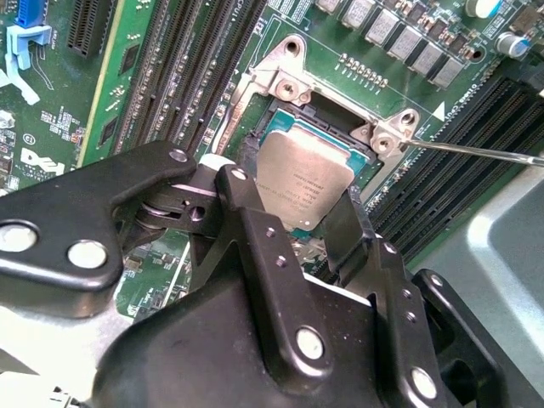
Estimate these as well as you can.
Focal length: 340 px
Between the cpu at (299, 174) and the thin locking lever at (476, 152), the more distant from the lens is the cpu.
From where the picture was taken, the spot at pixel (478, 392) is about 8.8 cm away.
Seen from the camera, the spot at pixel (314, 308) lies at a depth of 6.9 cm.
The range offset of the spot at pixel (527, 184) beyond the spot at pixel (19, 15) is 4.4 cm.
